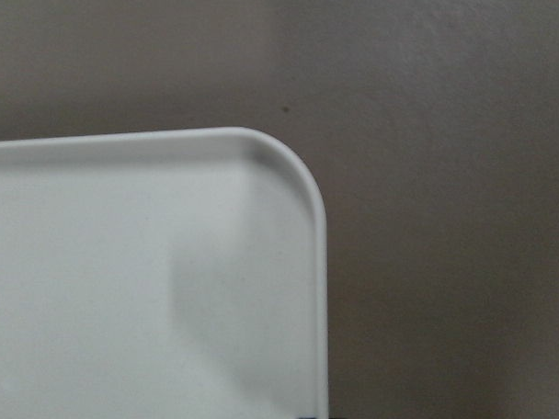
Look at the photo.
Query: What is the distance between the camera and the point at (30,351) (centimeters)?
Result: Somewhere near 19.6 cm.
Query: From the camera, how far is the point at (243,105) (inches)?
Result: Maybe 9.0 in.
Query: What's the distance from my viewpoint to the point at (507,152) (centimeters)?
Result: Roughly 19.6 cm from the viewpoint.
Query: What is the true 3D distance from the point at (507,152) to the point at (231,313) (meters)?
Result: The distance is about 0.146 m.
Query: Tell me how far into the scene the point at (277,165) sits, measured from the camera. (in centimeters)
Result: Roughly 19.4 cm.
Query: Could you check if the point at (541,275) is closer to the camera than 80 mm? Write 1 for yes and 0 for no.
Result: 0
